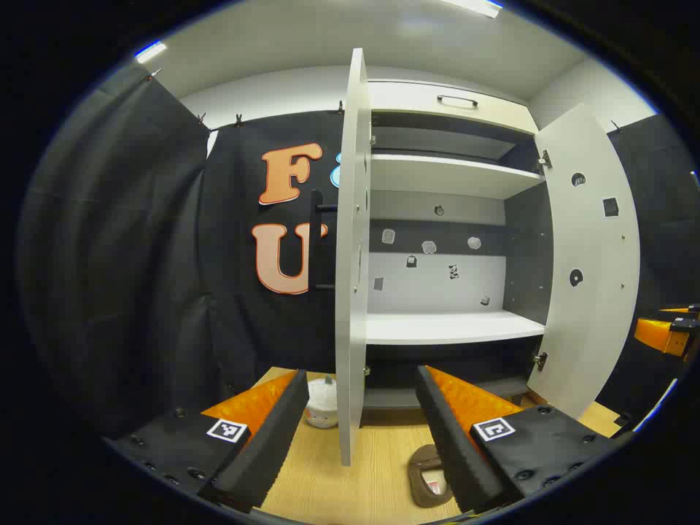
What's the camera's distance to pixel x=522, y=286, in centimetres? 60.2cm.
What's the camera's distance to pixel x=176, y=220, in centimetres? 83.7cm.
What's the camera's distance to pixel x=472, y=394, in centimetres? 9.8cm.
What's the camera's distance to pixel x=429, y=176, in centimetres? 63.6cm.
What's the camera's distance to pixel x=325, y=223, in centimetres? 98.2cm.
